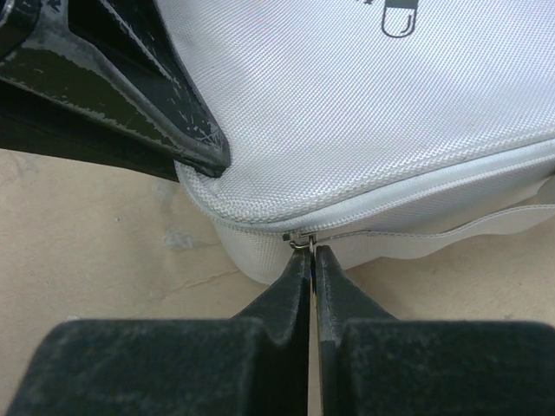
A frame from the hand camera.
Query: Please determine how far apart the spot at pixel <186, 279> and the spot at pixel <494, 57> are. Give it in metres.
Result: 0.187 m
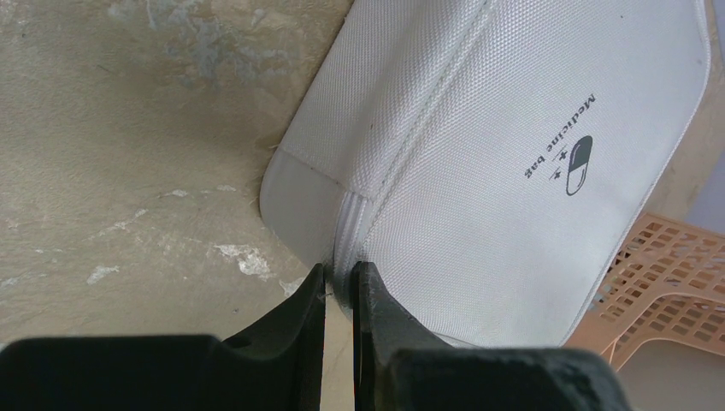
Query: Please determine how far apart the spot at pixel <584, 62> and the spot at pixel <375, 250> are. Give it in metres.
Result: 0.136 m
